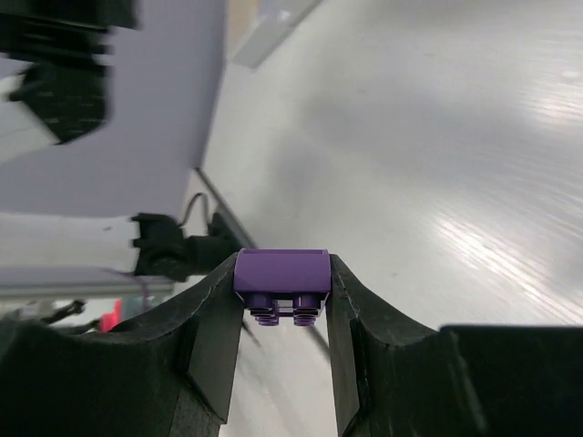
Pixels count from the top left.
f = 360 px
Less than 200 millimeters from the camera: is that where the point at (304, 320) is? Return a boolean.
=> true
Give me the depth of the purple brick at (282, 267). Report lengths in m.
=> 0.128 meters
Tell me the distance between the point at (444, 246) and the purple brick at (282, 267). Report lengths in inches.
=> 6.6 inches
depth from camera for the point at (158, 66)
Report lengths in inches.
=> 26.4 inches
